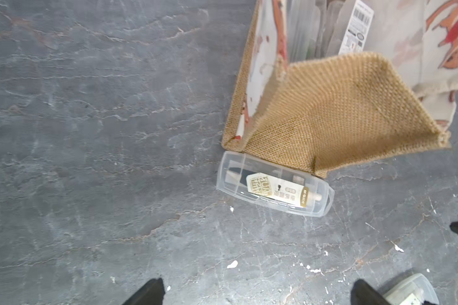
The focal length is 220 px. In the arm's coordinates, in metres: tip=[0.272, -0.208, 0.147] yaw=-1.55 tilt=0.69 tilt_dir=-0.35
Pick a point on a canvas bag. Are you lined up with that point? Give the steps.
Canvas bag: pixel (320, 115)
Where the gripper would land if lowered vertically: (219, 238)
Offset right in the picture ≈ 0.080 m
Offset up in the picture ≈ 0.106 m
Picture right, in the arm's axes = (cos(yaw), sin(yaw)) = (cos(-1.55), sin(-1.55)) = (0.021, -1.000)
Picture up, in the arm's axes = (-sin(yaw), cos(yaw)) = (1.000, 0.021)
Move = offset right * picture right + offset up * picture up = 0.080 * (0.021, -1.000) + 0.106 * (1.000, 0.021) = (0.108, -0.078) m
Goal = tip + move = (0.272, -0.208) + (0.108, -0.078) = (0.380, -0.286) m
Length of the move = sqrt(0.108^2 + (-0.078)^2) = 0.133 m
Lined up (within 0.02 m)? 0.133 >= 0.02, so no
